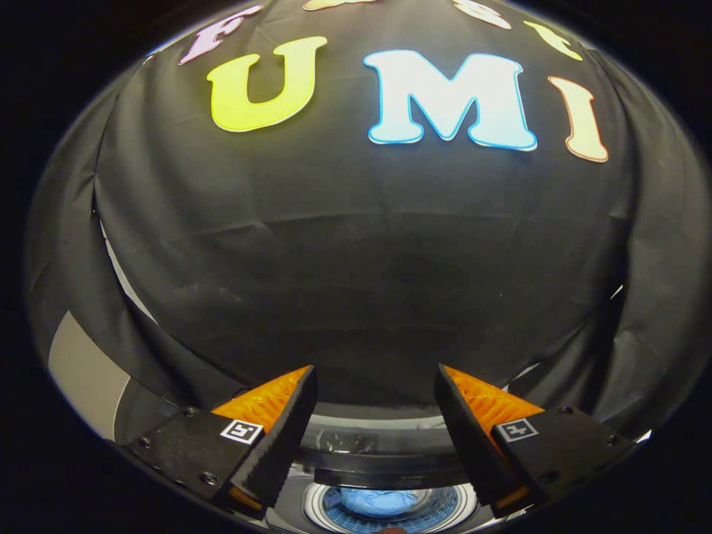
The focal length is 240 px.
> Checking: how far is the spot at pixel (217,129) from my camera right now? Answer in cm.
43.0 cm.
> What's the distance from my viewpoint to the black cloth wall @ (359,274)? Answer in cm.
60.6 cm.
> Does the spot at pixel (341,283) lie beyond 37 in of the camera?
No.
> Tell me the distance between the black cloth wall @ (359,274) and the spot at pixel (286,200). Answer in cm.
27.9 cm.
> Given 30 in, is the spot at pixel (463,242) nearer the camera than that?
Yes.
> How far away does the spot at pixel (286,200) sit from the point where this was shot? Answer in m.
0.537 m.
